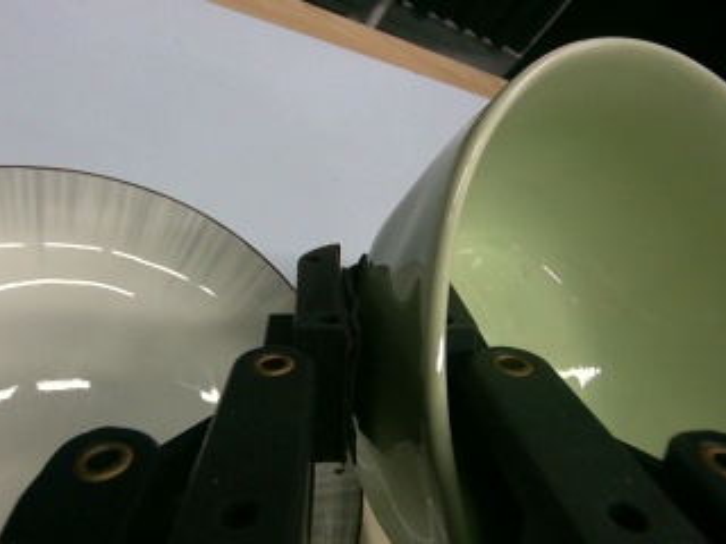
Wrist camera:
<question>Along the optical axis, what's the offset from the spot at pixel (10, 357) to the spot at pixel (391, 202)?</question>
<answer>The depth of the spot at pixel (391, 202) exceeds that of the spot at pixel (10, 357) by 16.5 cm.</answer>
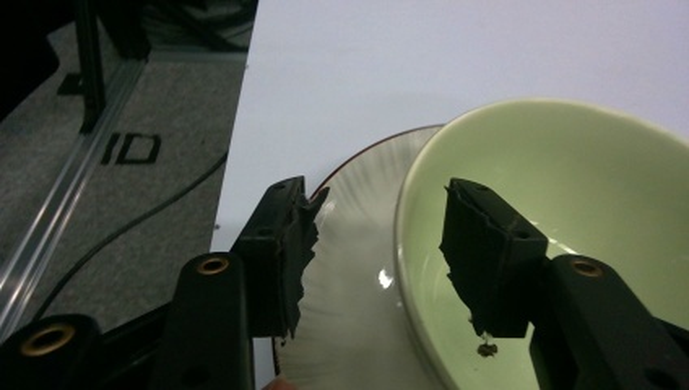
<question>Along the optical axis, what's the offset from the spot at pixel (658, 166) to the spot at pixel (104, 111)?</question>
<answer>The depth of the spot at pixel (104, 111) exceeds that of the spot at pixel (658, 166) by 96.0 cm.</answer>
